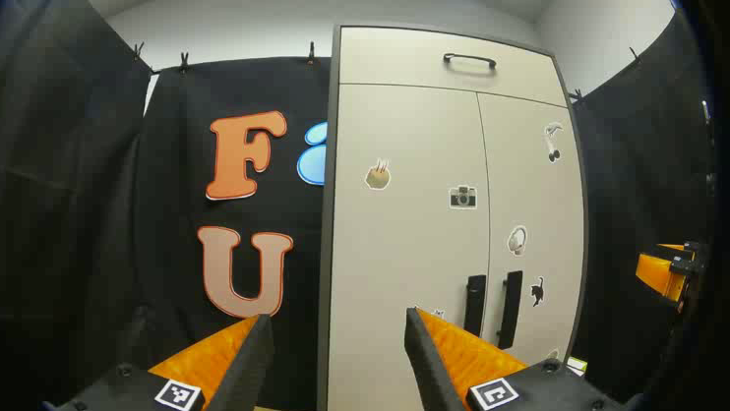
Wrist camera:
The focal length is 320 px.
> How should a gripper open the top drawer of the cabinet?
Grip its handle and pull straight out gently.
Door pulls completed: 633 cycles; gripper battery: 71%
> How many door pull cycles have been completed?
633 cycles
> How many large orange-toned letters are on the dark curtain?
There are two large letters on the curtain.
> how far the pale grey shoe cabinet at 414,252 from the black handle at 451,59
38.9 cm
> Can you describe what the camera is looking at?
A tall, pale piece of furniture with a drawer above a pair of doors stands in front of black fabric clipped up along a white wall. Small stickers decorate its front, and cut-out shapes hang on the fabric to the left. The gripper's orange and black fingers reach in from the bottom.
